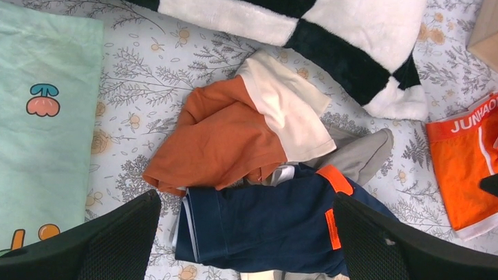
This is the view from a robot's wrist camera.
**Question:** Which side should I shove the floral cloth at (168, 56) from, left or right, so it slides out of the frame across the more distant side edge?
**Answer:** left

**Question:** Which half of the photo would a careless crop have to discard to lose the part of the floral cloth at (168, 56), left or right?
**Answer:** left

